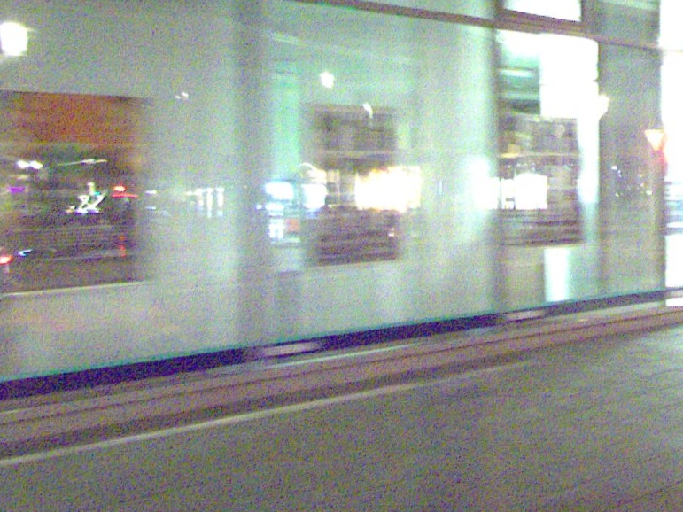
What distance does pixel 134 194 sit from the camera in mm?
6028

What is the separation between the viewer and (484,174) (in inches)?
309

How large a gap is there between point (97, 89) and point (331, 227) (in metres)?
1.95

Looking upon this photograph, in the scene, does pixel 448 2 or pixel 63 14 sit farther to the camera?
pixel 448 2

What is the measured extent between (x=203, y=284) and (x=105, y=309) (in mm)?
677

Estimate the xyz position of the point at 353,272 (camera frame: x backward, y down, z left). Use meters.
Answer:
(-7.22, 0.12, -0.11)

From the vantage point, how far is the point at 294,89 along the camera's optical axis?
683 cm

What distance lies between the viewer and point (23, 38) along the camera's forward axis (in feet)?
18.9

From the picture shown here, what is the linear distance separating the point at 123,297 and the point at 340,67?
235 cm

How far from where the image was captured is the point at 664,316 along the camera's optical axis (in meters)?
8.31

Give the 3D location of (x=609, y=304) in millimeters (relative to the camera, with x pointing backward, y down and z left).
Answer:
(-7865, 445, -2450)

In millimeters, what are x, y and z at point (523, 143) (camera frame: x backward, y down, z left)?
(-7882, -991, -1671)

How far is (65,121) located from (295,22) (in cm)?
189

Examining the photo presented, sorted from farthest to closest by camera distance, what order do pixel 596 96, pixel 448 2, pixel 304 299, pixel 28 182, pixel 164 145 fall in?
pixel 596 96, pixel 448 2, pixel 304 299, pixel 164 145, pixel 28 182

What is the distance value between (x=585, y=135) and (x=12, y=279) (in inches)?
202

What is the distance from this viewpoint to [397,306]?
7.43 metres

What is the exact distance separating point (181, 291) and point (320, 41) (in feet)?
6.96

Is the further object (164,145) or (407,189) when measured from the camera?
(407,189)

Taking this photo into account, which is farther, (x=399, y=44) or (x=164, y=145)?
(x=399, y=44)

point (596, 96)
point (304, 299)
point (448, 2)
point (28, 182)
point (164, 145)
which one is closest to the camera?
point (28, 182)

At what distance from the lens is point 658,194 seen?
331 inches

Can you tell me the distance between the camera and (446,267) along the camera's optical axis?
7.66 metres

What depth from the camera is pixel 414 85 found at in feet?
24.1
